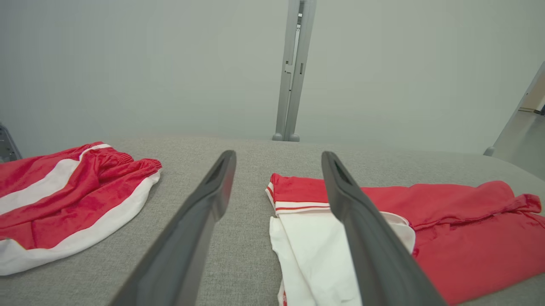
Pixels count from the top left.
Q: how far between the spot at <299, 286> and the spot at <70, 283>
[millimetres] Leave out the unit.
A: 218
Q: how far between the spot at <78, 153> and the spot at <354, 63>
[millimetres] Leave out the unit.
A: 761
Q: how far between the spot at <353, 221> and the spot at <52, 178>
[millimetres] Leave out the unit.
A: 381
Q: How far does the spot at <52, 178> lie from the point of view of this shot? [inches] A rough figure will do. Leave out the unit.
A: 10
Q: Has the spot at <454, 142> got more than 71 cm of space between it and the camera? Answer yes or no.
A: Yes
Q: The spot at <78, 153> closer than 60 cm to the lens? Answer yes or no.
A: Yes
